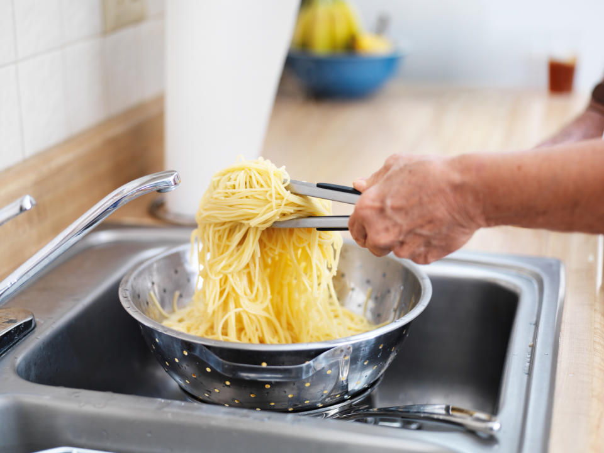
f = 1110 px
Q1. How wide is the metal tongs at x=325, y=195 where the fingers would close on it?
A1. About 45 mm

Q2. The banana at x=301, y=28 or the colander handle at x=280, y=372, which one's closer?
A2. The colander handle

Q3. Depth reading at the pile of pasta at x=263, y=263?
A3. About 1140 mm

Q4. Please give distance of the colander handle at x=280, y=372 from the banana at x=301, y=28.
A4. About 1219 mm

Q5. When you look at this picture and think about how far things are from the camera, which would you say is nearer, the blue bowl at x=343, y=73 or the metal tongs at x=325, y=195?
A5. The metal tongs

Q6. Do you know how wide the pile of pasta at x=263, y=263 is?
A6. About 188 mm

